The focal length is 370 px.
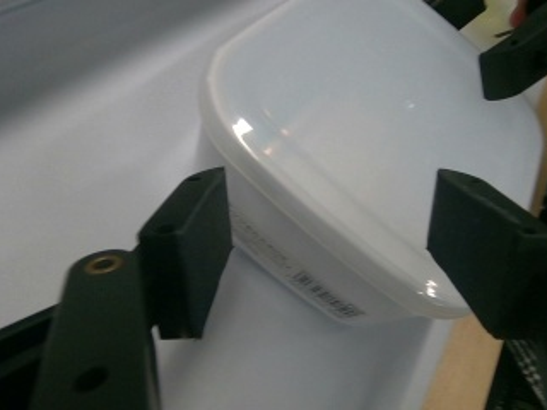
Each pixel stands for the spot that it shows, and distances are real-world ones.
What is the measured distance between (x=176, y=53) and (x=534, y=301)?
180 millimetres

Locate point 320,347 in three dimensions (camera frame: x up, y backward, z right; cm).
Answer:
(-5.8, -14.8, 1.9)

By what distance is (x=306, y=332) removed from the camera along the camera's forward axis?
0.149 metres

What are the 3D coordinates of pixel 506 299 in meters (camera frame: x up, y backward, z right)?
(-0.018, -0.065, 0.044)

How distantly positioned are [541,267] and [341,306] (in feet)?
0.279

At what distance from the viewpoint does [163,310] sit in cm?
7.9

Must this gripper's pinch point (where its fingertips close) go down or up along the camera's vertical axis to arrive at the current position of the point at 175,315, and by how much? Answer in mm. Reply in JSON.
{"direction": "down", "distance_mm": 21}

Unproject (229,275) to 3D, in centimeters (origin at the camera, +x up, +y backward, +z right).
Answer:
(-2.8, -14.9, -1.7)

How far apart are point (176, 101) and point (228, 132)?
3.29 inches

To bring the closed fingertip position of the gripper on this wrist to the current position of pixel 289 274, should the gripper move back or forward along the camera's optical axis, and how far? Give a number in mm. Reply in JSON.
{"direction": "forward", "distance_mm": 32}

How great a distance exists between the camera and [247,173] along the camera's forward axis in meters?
0.100

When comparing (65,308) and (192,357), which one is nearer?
(65,308)

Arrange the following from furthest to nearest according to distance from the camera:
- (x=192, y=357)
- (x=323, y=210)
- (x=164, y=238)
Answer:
(x=192, y=357)
(x=323, y=210)
(x=164, y=238)

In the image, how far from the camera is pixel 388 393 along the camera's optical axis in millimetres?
149

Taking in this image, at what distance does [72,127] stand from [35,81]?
0.025 m

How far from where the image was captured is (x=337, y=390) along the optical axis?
0.471 feet

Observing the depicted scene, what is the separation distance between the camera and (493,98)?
6.09 inches

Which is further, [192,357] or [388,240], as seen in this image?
[192,357]

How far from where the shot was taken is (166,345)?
0.132 m

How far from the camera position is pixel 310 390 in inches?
5.53

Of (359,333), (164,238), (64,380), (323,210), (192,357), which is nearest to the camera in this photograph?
(64,380)

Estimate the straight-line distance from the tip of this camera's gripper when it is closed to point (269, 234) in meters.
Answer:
0.027

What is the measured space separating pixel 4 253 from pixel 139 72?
9.3 centimetres

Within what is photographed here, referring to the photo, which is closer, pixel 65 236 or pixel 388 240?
pixel 388 240

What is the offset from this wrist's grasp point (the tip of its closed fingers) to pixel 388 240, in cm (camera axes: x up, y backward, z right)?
(-0.8, 0.4, 1.4)

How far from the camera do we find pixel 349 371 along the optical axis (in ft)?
0.485

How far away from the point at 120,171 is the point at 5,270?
0.050m
